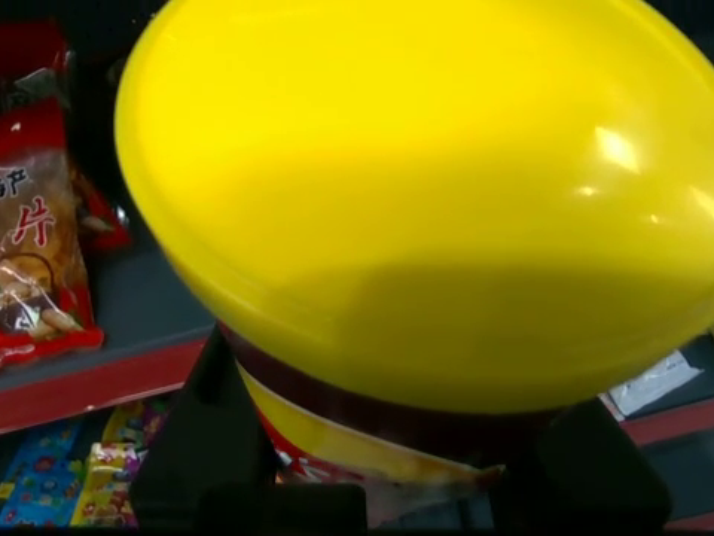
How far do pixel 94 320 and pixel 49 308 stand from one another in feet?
0.139

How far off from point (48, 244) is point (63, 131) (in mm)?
131

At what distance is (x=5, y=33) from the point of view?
19.69 inches

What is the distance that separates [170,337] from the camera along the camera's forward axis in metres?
0.420

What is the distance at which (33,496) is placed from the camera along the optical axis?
74.8 centimetres

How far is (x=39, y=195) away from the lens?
0.454m

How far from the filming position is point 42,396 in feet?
1.364

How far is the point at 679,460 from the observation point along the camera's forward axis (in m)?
1.058

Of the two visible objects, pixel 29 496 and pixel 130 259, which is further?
pixel 29 496

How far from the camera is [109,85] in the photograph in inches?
21.02

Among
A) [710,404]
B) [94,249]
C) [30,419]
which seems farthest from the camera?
[710,404]

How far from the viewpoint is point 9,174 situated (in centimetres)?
46.1

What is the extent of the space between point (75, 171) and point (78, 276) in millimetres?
146

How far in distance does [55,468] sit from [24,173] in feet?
1.868

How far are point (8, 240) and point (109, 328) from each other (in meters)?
0.125

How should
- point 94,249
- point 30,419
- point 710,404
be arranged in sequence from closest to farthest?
point 30,419, point 94,249, point 710,404

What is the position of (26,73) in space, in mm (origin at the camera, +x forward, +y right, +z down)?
(514, -365, -214)

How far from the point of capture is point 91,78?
21.28 inches

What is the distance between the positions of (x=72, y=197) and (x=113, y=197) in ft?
0.260

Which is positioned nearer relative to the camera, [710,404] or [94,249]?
[94,249]

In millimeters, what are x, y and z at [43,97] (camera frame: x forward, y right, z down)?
(516, -346, -188)

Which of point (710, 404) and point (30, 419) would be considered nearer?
point (30, 419)

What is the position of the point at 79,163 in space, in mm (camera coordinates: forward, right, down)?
(562, -333, -126)
